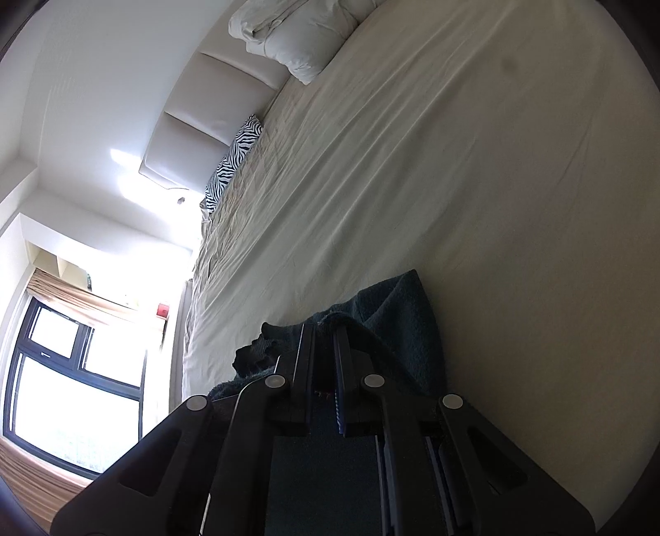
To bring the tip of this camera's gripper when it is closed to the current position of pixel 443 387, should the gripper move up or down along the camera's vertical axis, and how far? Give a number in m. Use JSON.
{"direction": "down", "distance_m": 0.055}

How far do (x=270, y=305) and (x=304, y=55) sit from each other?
79.1 centimetres

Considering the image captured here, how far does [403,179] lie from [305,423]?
261 mm

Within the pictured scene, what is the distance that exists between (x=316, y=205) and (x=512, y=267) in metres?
0.311

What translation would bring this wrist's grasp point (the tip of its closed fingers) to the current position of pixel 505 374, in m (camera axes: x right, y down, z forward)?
(0.126, 0.038, 0.002)

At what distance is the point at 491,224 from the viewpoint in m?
0.171

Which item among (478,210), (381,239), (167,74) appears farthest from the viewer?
(167,74)

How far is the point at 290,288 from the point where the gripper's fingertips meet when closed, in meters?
0.269

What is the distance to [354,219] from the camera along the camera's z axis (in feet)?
1.042

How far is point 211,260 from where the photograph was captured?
3.156 feet

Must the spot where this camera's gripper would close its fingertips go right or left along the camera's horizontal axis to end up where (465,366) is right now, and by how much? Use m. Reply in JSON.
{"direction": "right", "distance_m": 0.107}

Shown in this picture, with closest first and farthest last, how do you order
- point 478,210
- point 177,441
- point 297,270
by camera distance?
1. point 177,441
2. point 478,210
3. point 297,270

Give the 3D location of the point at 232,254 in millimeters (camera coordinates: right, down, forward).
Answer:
(-276, -37, 741)

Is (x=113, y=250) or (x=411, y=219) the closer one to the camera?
(x=411, y=219)

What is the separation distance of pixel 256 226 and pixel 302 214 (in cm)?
23.9

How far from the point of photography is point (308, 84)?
78.6 cm

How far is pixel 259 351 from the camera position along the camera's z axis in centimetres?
37.4

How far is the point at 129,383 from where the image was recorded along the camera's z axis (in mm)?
1894

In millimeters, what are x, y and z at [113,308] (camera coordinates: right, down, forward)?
(-2252, 454, 2025)

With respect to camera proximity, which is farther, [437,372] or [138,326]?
[138,326]

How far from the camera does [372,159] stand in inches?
12.18

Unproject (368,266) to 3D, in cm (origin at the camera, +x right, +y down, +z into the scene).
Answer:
(5.0, 0.0, 27.8)

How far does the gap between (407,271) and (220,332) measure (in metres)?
0.523

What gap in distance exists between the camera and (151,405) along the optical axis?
1776 mm

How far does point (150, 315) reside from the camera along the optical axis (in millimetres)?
2314

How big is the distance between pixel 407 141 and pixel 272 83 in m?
1.300

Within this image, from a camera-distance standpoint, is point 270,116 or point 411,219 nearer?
point 411,219
